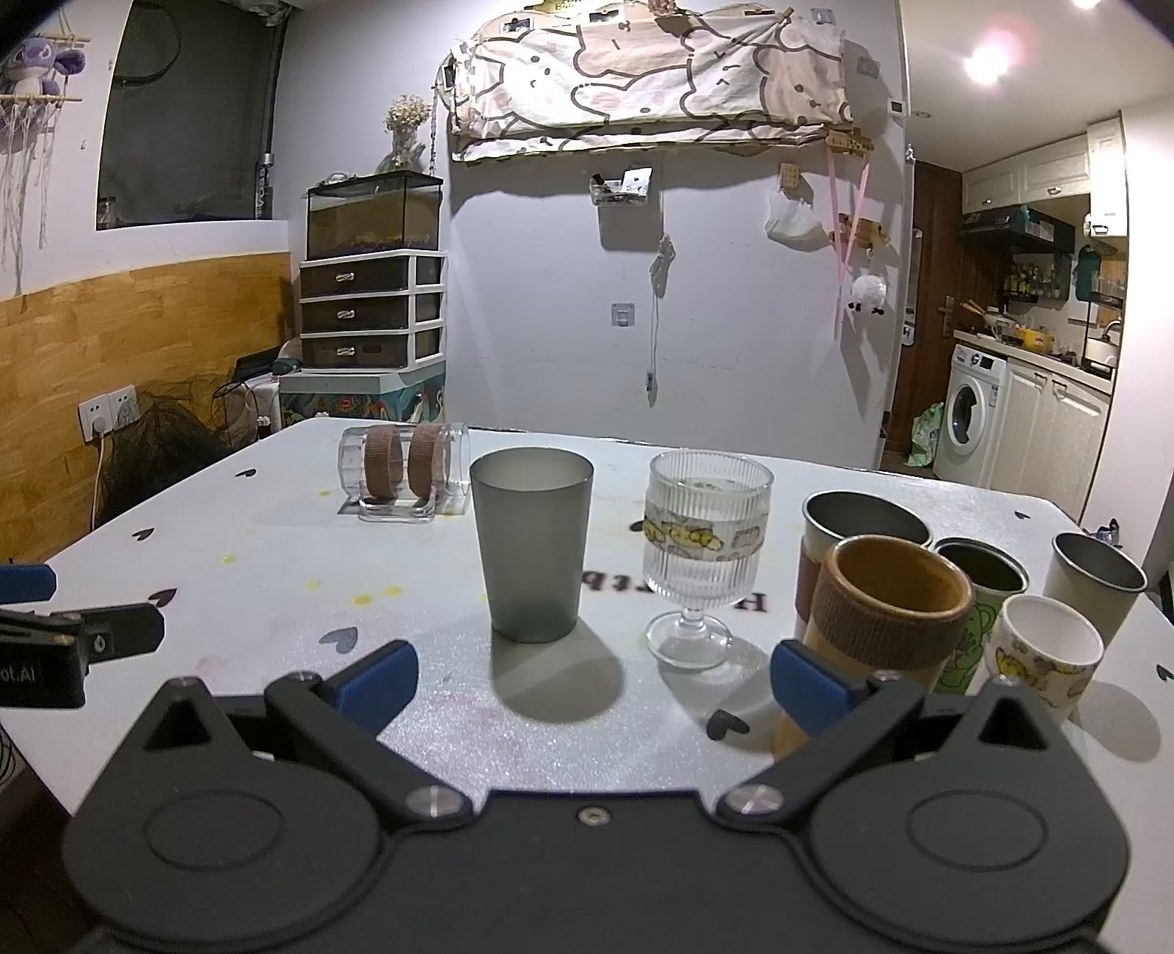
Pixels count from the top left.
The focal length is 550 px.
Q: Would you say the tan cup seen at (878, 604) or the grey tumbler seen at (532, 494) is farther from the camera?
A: grey tumbler
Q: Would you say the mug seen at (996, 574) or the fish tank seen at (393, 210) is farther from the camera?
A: fish tank
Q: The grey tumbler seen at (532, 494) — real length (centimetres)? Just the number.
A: 12.4
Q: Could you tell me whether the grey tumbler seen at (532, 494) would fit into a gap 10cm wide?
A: Yes.
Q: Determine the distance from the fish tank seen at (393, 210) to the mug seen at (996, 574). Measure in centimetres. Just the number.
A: 126.3
